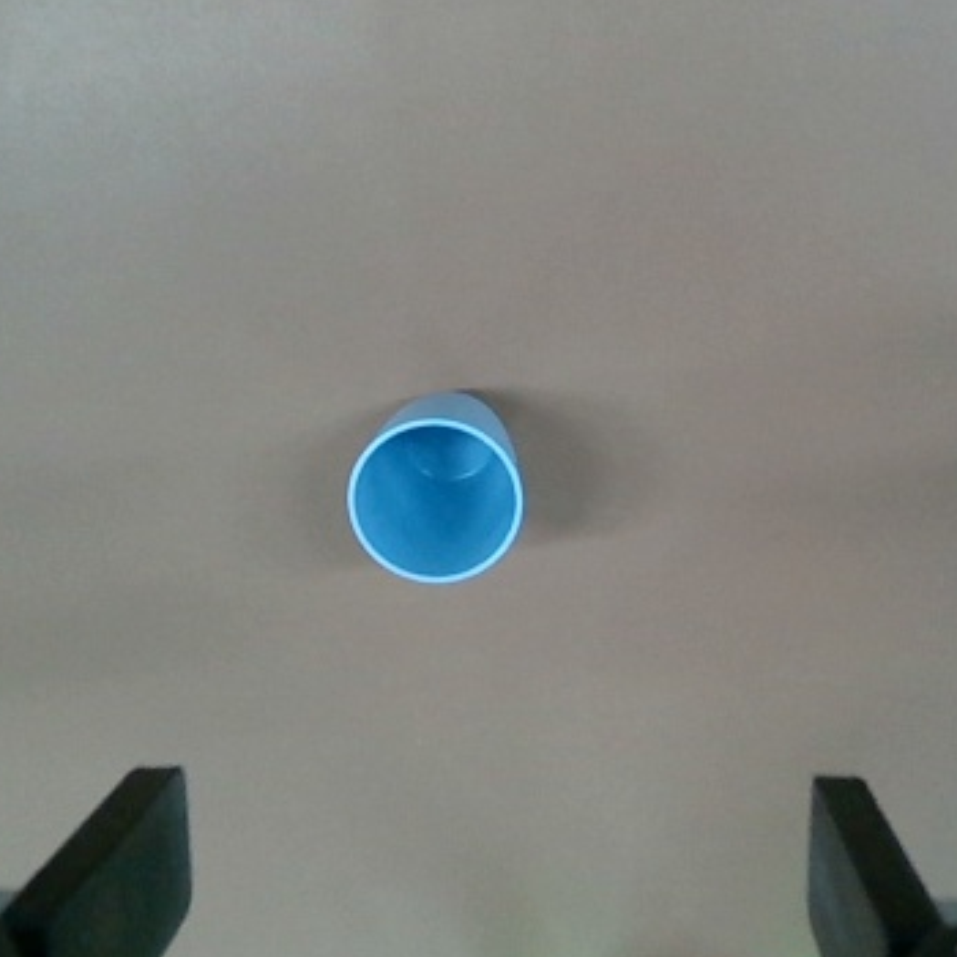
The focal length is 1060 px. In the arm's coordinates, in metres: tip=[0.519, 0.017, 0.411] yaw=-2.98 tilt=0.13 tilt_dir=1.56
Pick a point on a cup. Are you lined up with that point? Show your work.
Cup: pixel (436, 490)
Spot straight below the gripper: (566, 340)
Gap right in the picture: about -0.071 m
Gap up in the picture: about -0.078 m
Picture right, in the arm's axes = (cos(yaw), sin(yaw)) = (cos(-2.98), sin(-2.98)) = (-0.987, -0.161)
Picture up, in the arm's axes = (-sin(yaw), cos(yaw)) = (0.161, -0.987)
Move = gap right * picture right + gap up * picture up = -0.071 * (-0.987, -0.161) + (-0.078) * (0.161, -0.987) = (0.058, 0.088) m
New position = tip + move = (0.519, 0.017) + (0.058, 0.088) = (0.577, 0.105) m
Length of the move = sqrt(0.058^2 + 0.088^2) = 0.105 m
Lined up (within 0.02 m)? 0.105 >= 0.02, so no
